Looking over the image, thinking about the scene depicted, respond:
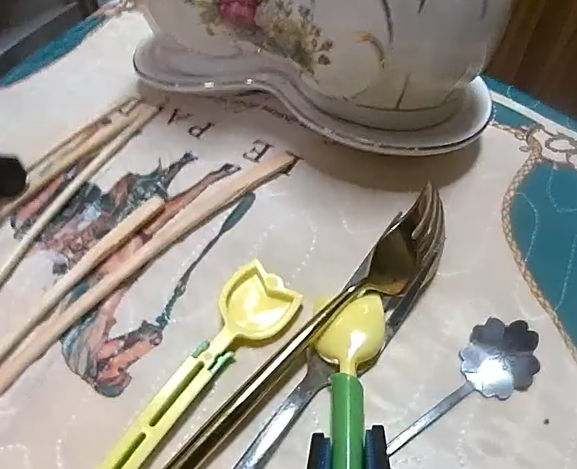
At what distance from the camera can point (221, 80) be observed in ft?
0.66

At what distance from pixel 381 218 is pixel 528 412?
0.09 meters

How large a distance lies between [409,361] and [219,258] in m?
0.08

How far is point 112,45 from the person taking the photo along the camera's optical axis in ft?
0.88

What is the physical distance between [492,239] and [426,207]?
0.04 metres

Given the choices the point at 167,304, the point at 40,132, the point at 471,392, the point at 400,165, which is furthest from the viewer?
the point at 40,132

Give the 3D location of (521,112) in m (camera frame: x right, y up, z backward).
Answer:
(0.126, 0.075, -0.222)

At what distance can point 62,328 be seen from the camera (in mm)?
148

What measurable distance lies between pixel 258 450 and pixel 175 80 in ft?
0.55

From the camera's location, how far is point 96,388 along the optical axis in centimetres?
13.7

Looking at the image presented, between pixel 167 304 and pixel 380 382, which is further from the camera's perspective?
pixel 167 304

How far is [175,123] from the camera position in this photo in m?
0.22

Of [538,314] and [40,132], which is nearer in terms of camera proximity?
[538,314]

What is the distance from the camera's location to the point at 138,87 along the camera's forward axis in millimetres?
238

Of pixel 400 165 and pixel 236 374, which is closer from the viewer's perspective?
pixel 236 374

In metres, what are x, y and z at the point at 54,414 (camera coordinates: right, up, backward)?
(-0.084, -0.056, -0.131)

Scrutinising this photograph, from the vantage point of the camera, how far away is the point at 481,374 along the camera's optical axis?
0.14 m

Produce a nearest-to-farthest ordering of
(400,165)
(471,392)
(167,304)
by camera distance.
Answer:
(471,392) < (167,304) < (400,165)

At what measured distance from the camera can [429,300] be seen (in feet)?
0.51

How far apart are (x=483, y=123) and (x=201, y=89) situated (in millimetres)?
128

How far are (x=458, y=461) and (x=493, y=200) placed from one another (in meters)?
0.12

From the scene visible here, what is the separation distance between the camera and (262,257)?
0.548 feet

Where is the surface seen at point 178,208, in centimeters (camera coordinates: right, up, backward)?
(-4.6, 1.2, -18.3)
